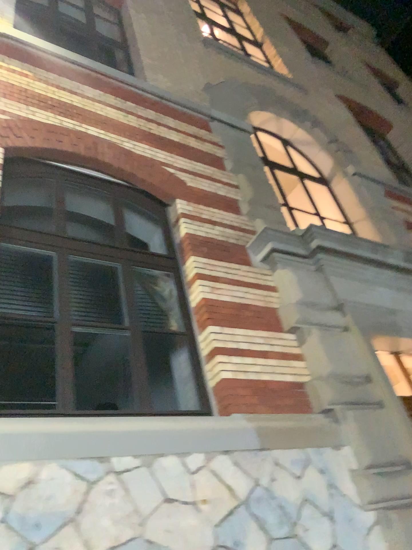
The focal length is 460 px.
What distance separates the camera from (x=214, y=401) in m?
3.54

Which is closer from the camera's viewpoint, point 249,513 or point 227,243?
point 249,513

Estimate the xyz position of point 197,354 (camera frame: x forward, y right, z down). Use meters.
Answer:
(3.79, -0.06, 0.71)

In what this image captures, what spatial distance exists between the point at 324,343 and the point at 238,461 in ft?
5.34

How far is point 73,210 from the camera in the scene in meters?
4.34

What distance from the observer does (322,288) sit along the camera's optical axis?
476cm

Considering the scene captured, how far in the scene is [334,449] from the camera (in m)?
3.56

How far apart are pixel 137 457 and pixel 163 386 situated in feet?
4.63

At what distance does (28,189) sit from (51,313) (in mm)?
1468

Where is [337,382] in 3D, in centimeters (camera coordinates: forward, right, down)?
(403, 116, 100)

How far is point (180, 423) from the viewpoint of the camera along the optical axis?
9.94 ft

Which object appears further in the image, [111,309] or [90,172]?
[90,172]

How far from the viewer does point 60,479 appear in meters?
2.42

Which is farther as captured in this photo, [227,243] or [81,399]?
[227,243]

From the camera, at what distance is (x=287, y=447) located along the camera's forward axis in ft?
11.1

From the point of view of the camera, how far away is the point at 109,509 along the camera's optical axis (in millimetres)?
2463

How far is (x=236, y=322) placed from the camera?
13.5 ft

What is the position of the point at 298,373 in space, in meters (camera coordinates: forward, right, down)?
(4.02, 0.82, 0.92)

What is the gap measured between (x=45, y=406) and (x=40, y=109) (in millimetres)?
2954

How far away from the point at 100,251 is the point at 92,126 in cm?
158

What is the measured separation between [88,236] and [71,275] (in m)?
0.51

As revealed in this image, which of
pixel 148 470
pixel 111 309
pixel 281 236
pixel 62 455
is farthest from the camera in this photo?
pixel 281 236

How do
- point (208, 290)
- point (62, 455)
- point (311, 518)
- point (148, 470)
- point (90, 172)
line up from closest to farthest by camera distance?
1. point (62, 455)
2. point (148, 470)
3. point (311, 518)
4. point (208, 290)
5. point (90, 172)
